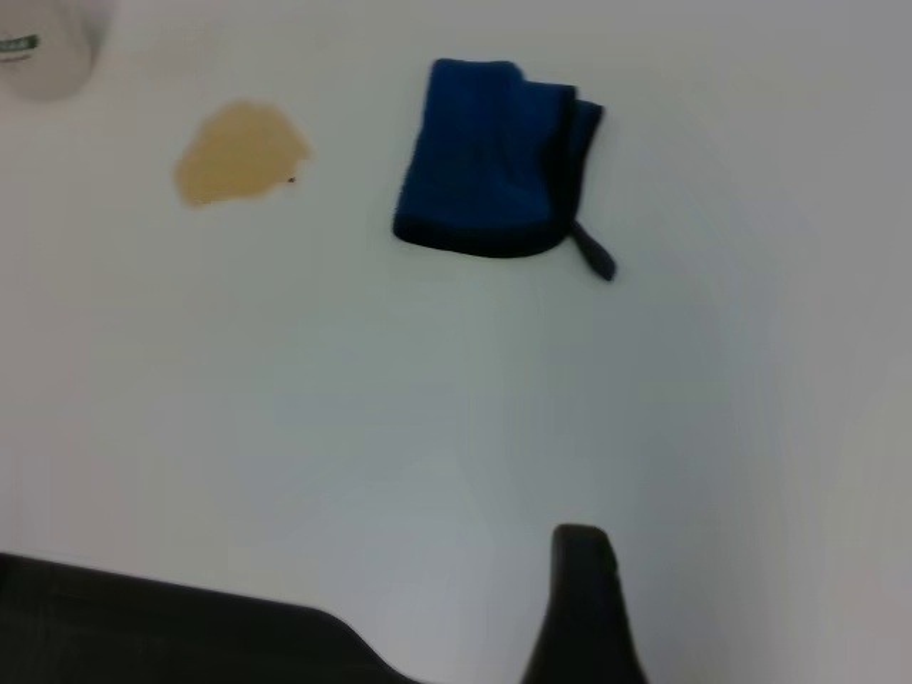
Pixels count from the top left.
To bring the stain horizontally closer to the rag, is moving it rightward in the image the wrong way?
No
After swapping the stain with the rag, is the rag on the right or left side of the stain, as seen by the camera?
Left
